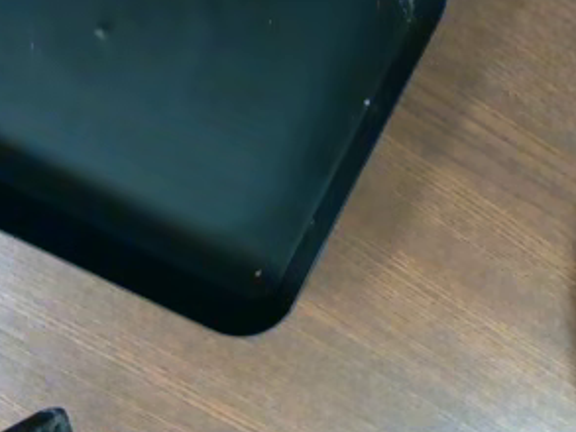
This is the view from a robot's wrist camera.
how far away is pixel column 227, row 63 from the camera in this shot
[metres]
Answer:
about 0.313 m
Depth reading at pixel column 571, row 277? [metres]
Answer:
about 0.309 m
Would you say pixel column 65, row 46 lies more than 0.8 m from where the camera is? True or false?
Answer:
false
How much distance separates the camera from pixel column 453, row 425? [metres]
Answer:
about 0.323 m
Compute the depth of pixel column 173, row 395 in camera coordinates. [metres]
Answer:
about 0.335 m
